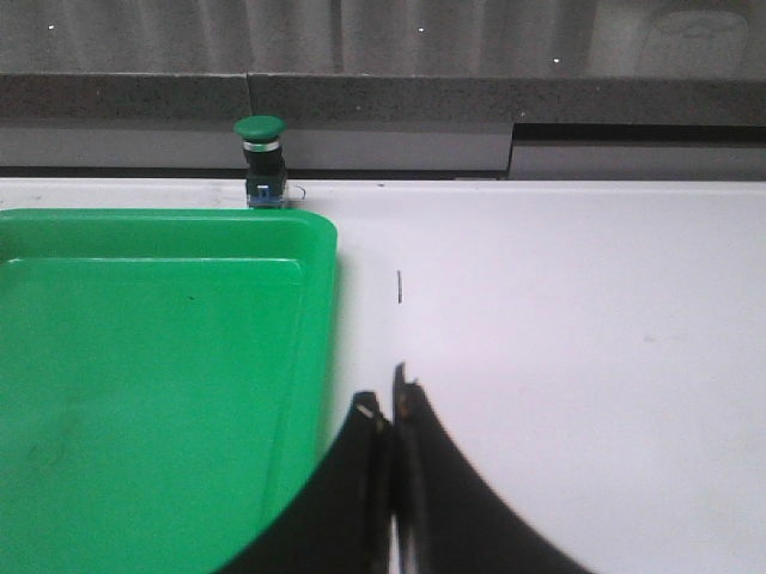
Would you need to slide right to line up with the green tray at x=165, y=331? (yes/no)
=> no
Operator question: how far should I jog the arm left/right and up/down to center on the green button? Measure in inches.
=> 3.8 inches to the left; 0.7 inches up
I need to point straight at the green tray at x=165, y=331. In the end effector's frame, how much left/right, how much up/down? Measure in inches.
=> 5.3 inches to the left; 3.5 inches down
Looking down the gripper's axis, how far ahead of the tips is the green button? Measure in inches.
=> 13.8 inches
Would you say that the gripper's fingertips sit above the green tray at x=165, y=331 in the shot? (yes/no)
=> no
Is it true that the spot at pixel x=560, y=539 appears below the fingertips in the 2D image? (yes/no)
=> yes
